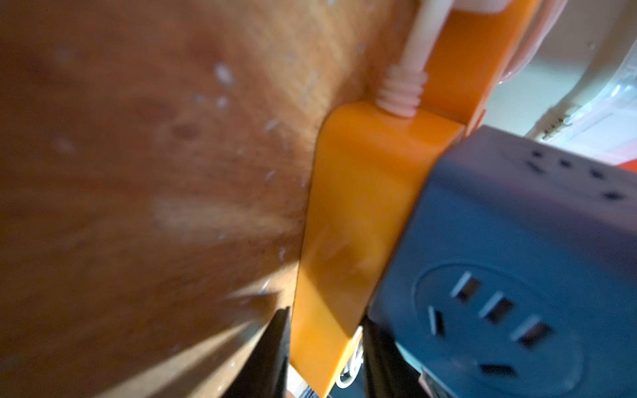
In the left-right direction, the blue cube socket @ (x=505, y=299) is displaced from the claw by 0.044 m right.
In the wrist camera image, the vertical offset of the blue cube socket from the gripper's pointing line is 0.042 m up.
